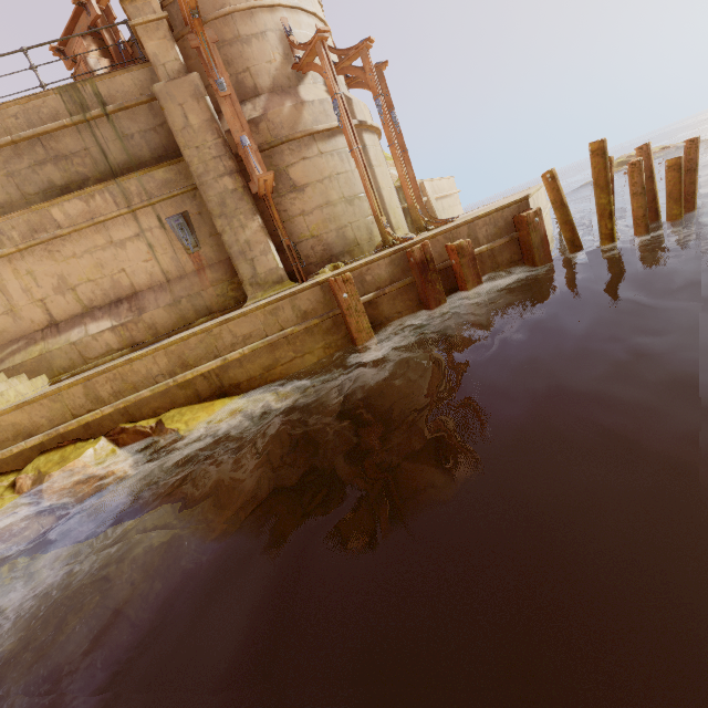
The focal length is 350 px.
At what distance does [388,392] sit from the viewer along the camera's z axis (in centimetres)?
691

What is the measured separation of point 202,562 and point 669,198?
9865mm

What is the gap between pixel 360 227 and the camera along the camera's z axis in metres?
9.64

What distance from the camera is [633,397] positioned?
4145 millimetres

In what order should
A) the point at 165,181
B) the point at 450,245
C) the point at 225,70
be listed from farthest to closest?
the point at 165,181 > the point at 225,70 > the point at 450,245

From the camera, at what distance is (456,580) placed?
290cm

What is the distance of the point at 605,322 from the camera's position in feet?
20.4

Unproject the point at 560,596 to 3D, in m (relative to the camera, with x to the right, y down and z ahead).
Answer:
(1.46, 1.72, 2.51)

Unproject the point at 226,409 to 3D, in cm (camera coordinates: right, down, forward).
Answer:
(-243, 106, 672)

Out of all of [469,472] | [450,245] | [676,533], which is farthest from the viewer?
[450,245]

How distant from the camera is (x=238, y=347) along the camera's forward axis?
6938 mm

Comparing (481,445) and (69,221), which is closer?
(481,445)

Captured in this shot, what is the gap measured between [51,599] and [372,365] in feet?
18.0

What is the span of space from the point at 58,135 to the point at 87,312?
401cm

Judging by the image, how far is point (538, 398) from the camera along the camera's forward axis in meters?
4.84

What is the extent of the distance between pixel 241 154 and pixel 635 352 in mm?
8567

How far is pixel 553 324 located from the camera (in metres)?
6.96

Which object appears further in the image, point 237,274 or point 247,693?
point 237,274

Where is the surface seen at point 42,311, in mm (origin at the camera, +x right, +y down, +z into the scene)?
(-7429, -1016, 8445)

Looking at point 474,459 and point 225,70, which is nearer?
point 474,459

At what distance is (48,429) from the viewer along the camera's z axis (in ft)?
21.1

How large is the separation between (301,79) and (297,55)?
0.48m

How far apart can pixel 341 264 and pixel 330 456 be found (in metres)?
5.30
